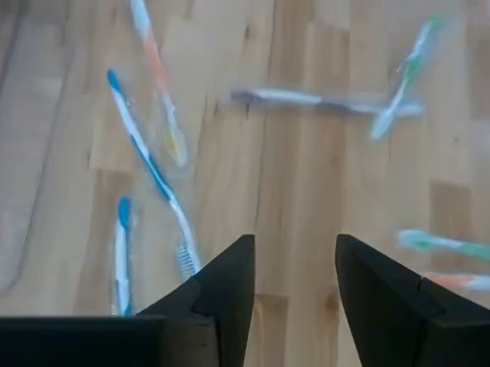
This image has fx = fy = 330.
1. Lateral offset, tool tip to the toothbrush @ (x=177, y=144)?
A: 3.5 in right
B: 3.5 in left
B: 3.5 in left
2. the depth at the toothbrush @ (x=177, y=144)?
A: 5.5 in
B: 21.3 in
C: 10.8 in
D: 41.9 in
C: 10.8 in
